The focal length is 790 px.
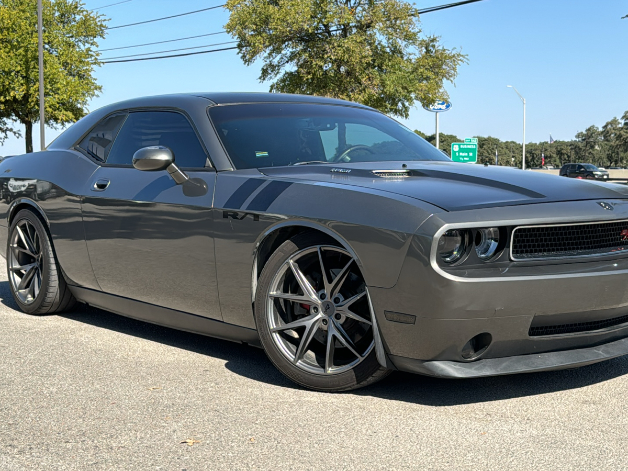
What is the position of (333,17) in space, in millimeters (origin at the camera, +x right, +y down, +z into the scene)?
(794, -8789, 31935)

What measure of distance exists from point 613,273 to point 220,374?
6.50 feet

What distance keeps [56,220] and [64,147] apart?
0.59 m

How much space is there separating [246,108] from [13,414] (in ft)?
6.74

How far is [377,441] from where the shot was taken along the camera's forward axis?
303 cm

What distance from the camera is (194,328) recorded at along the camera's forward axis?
4.30 meters

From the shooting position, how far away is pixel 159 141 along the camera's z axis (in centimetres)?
467

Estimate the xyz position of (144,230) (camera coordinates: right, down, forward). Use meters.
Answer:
(-0.93, -0.03, 4.40)

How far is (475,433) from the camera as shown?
3.10m

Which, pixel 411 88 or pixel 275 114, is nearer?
pixel 275 114

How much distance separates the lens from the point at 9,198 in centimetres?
577

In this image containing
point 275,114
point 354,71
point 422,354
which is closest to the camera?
point 422,354

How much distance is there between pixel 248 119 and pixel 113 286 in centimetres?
131

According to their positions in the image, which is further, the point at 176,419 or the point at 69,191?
the point at 69,191

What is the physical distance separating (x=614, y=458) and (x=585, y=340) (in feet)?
2.35

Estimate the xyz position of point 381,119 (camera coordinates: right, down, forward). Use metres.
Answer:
(0.44, -0.76, 5.18)

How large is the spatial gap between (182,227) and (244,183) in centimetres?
45

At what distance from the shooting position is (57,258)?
17.4ft

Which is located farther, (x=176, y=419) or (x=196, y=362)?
(x=196, y=362)

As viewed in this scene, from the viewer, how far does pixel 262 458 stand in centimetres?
289

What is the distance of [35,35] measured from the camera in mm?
34662

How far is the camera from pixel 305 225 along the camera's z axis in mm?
3598

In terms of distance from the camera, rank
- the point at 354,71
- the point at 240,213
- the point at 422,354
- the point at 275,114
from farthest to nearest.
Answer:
1. the point at 354,71
2. the point at 275,114
3. the point at 240,213
4. the point at 422,354
